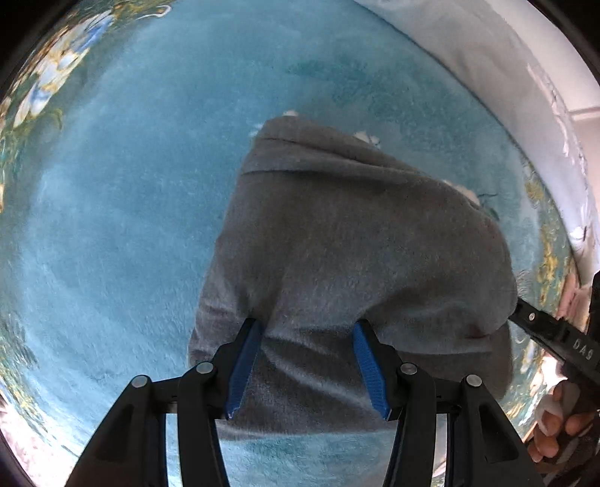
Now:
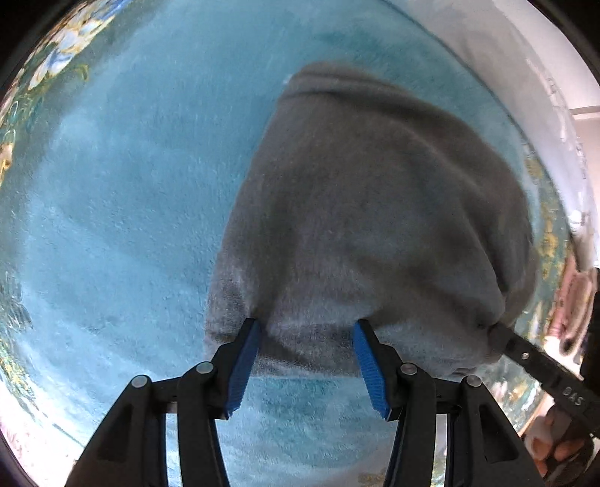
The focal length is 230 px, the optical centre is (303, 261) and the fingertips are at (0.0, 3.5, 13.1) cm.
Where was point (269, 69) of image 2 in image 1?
[236, 119]
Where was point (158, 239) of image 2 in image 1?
[140, 310]
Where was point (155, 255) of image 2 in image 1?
[139, 324]
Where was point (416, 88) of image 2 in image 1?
[405, 122]
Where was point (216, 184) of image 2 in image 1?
[187, 259]
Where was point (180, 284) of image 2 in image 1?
[164, 349]
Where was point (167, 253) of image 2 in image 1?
[149, 322]
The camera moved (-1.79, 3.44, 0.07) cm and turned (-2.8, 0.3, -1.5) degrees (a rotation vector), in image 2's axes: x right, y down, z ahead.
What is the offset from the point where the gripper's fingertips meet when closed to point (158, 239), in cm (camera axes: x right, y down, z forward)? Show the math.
Match in image 1: (140, 310)
Lens distortion: too large to triangulate
Depth by eye ≈ 11.3 cm
Right of the camera ≈ -8.3 cm
Down from the camera ≈ -1.2 cm
Offset = (right, down, depth) − fingertips = (-8.3, -1.2, 11.3) − (0.0, 3.5, 13.1) = (-8.3, -4.7, -1.8) cm
Between the fingers? no
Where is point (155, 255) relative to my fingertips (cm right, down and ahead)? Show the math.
Match in image 1: (139, 324)
Lens distortion: too large to triangulate
Depth by eye ≈ 11.4 cm
Right of the camera ≈ -8.6 cm
Down from the camera ≈ -0.3 cm
Offset = (right, down, depth) − fingertips = (-8.6, -0.3, 11.4) − (0.0, 3.5, 13.1) = (-8.6, -3.8, -1.7) cm
Between the fingers? no
